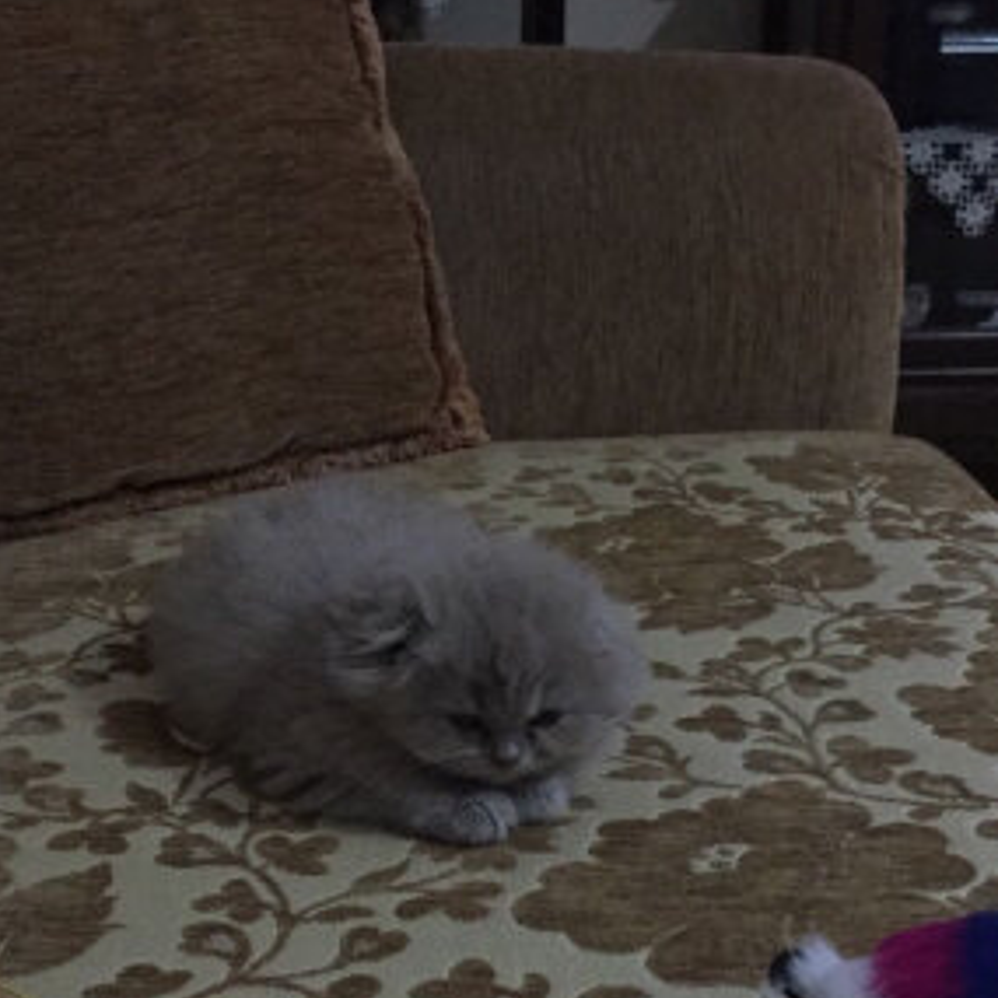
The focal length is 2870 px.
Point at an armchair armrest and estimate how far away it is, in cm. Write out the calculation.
Position in the image: (660, 236)
Opposite edges: (407, 152), (898, 309)
Apparent size = √((898 - 407)² + (309 - 152)²) = 515 px
Physical size ≈ 33.7 cm
Distance from the camera = focal length · physical size / apparent size = 2870 · 33.7 / 515 = 187.8 cm
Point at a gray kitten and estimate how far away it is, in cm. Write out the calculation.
Position in the image: (390, 660)
Opposite edges: (155, 604), (628, 712)
Apparent size = √((628 - 155)² + (712 - 604)²) = 485 px
Physical size ≈ 22.9 cm
Distance from the camera = focal length · physical size / apparent size = 2870 · 22.9 / 485 = 135.5 cm
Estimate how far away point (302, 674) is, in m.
1.367
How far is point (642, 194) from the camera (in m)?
1.874
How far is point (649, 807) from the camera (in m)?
1.328
